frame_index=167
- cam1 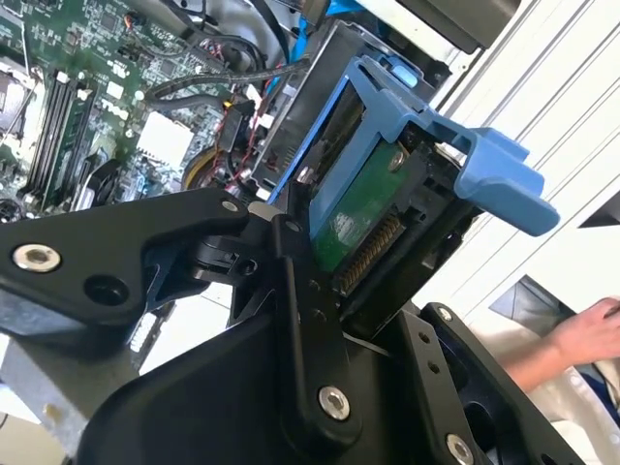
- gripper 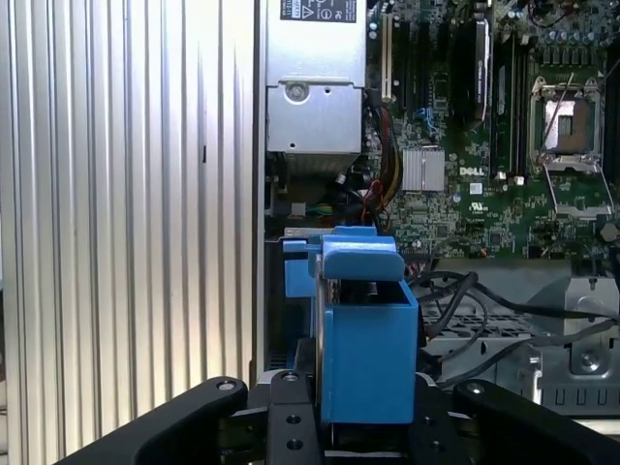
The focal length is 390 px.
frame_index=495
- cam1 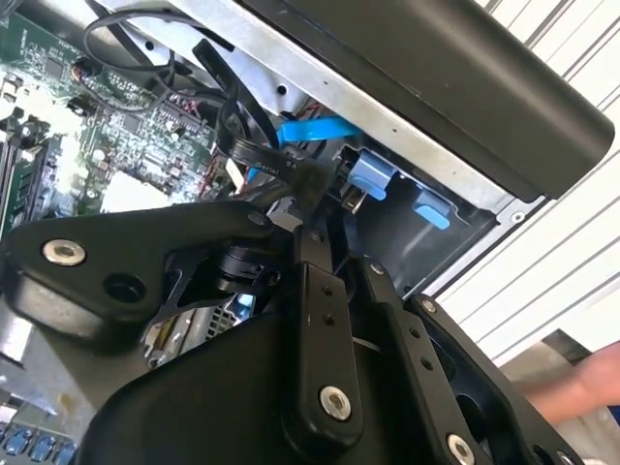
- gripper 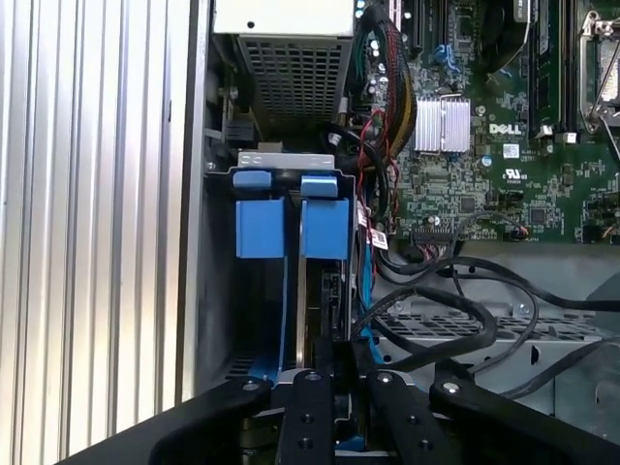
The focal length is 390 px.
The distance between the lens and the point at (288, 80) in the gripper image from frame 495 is 21.2cm.
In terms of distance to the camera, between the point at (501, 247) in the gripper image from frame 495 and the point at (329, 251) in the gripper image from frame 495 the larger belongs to the point at (501, 247) in the gripper image from frame 495.
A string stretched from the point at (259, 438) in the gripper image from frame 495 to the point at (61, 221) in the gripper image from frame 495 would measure 30.7cm.
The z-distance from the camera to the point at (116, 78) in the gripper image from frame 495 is 33.3cm.
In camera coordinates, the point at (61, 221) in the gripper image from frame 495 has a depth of 32.4cm.
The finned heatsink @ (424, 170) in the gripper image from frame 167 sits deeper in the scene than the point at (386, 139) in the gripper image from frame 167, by 6.4cm.
